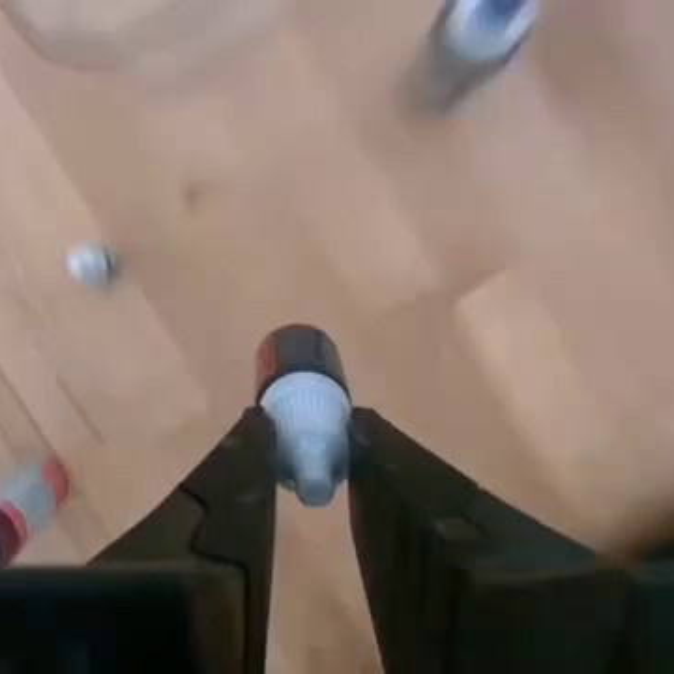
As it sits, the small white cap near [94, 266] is 24mm tall.
